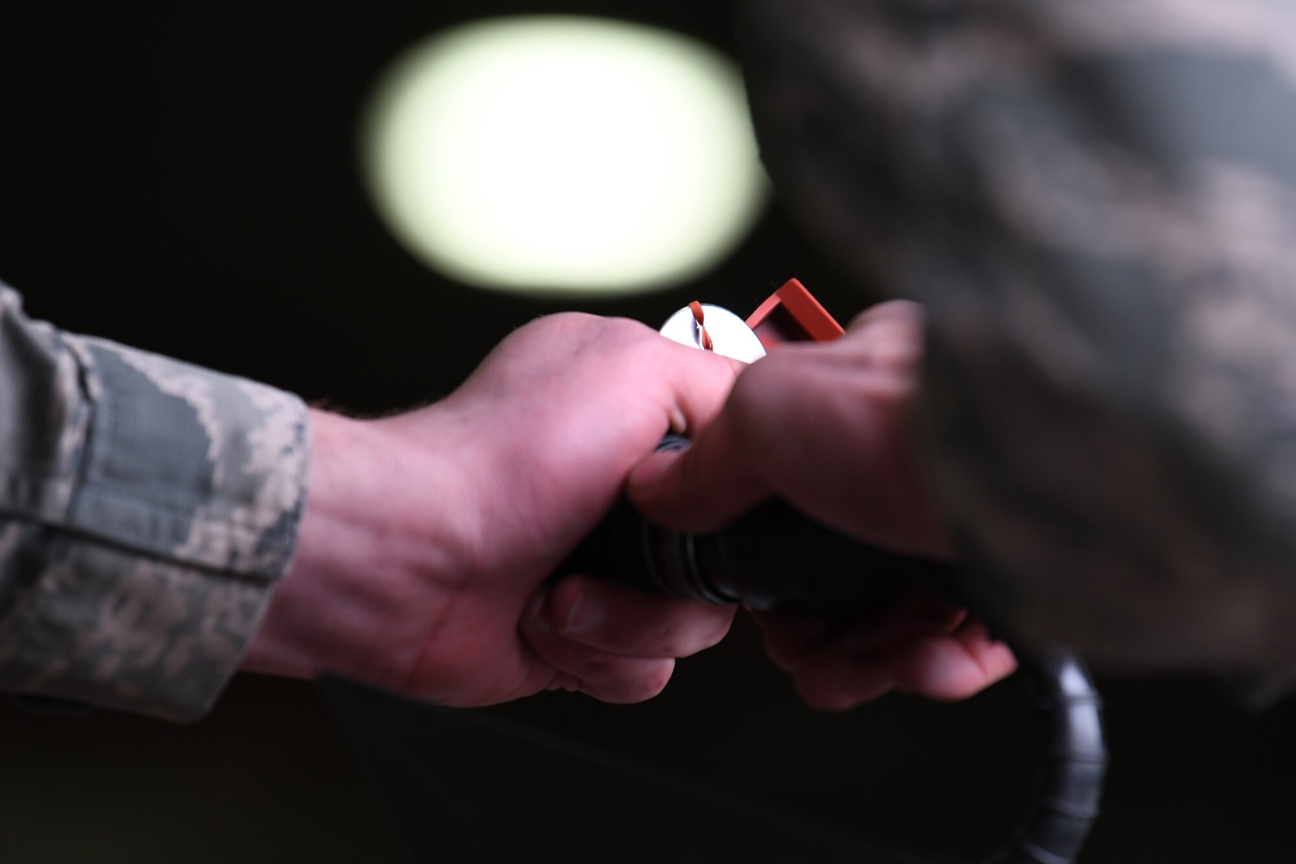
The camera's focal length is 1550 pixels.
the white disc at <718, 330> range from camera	16 inches
